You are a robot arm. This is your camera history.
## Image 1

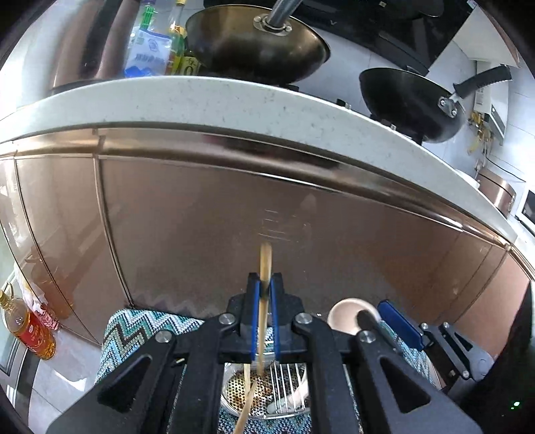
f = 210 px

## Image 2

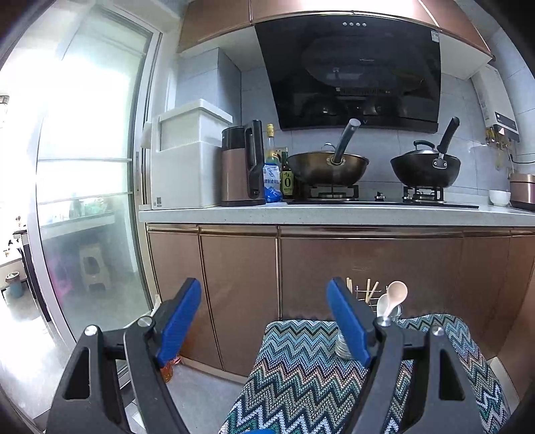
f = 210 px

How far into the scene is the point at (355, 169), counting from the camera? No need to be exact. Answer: 659 millimeters
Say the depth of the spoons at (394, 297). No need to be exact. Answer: 362 millimeters
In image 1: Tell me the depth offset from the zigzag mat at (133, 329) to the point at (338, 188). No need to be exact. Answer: -51 millimeters
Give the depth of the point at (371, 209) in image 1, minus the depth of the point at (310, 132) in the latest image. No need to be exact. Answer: -792 millimeters
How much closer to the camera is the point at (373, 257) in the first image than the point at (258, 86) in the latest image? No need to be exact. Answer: 779 millimeters
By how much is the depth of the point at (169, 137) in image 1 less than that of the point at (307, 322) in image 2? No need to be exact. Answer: 391 millimeters
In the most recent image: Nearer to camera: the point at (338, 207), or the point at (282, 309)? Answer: the point at (338, 207)
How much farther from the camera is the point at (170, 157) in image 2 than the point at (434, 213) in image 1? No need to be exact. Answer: 403 millimeters
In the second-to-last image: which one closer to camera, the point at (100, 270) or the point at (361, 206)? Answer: the point at (361, 206)
